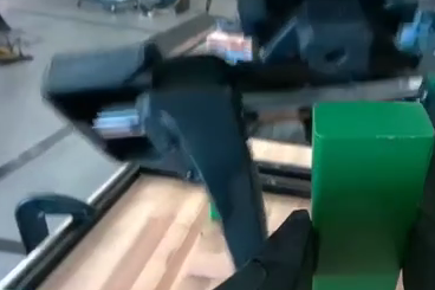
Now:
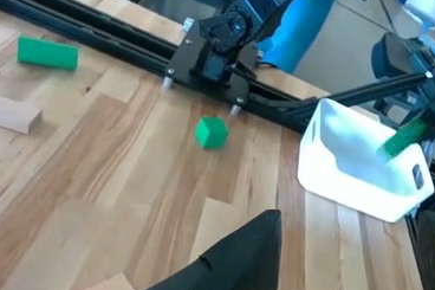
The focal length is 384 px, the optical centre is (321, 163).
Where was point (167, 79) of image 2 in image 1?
hidden
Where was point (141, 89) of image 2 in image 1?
hidden
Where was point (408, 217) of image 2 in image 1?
out of view
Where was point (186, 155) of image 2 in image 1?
hidden
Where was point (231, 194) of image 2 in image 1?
out of view
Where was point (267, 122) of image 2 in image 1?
hidden
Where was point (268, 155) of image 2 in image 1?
hidden
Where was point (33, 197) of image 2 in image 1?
out of view
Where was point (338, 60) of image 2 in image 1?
out of view
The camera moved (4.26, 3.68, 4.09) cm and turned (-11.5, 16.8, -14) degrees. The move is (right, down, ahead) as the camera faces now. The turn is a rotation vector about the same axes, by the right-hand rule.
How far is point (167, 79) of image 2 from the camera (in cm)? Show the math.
Same point in image 1: hidden, so can't triangulate
Depth ≈ 55.9 cm
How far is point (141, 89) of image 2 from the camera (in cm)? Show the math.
Same point in image 1: hidden, so can't triangulate
Depth ≈ 53.3 cm
